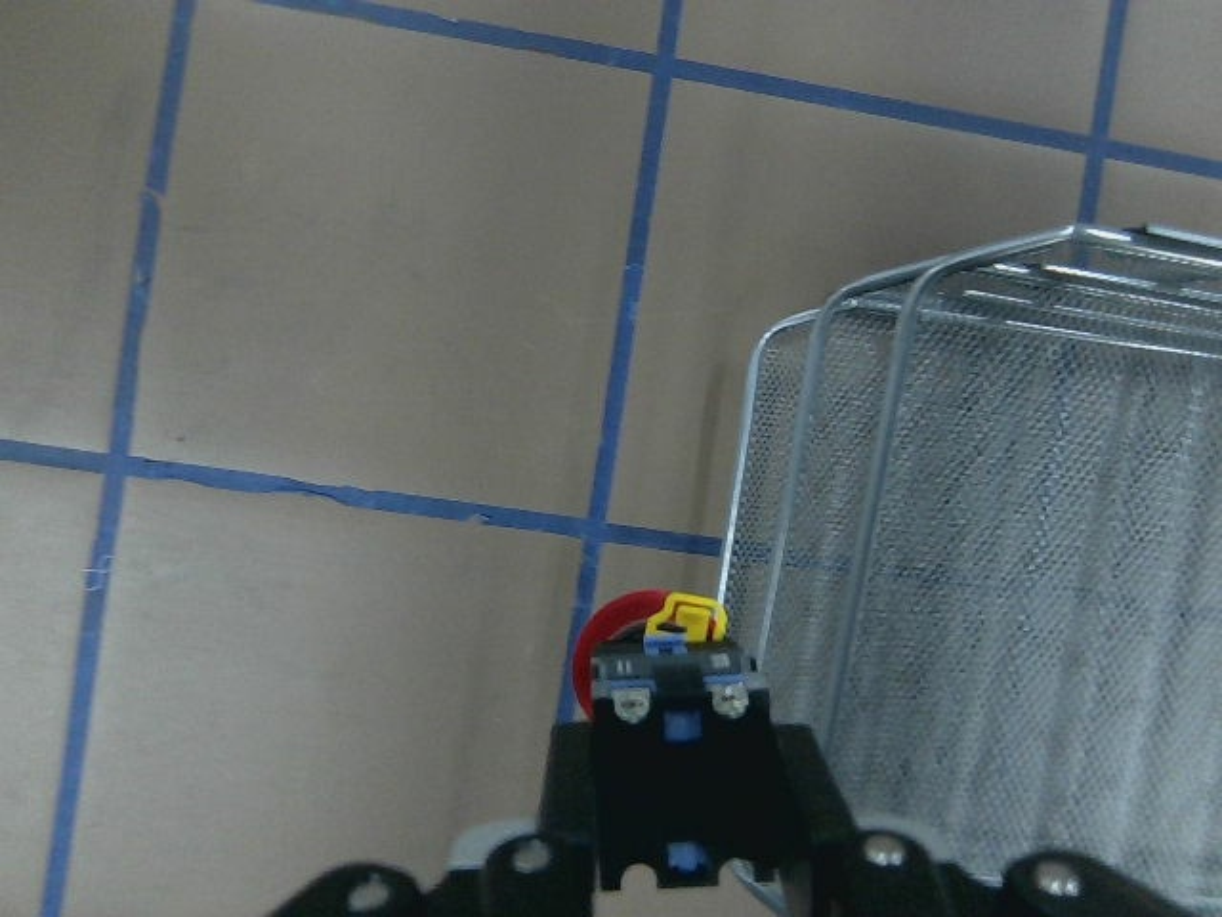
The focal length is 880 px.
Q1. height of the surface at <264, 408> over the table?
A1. about 0.0 inches

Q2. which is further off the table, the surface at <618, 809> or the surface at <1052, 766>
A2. the surface at <618, 809>

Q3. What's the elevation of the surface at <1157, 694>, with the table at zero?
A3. about 0.7 inches

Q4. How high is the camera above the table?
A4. about 17.8 inches

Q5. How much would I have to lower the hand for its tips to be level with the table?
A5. about 11.7 inches

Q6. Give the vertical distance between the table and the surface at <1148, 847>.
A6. about 0.8 inches

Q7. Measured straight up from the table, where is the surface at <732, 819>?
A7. about 12.3 inches

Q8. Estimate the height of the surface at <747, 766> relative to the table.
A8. about 12.3 inches

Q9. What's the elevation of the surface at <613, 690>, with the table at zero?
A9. about 12.1 inches

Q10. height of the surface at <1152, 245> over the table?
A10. about 6.7 inches

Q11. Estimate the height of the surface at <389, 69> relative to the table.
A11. about 0.0 inches

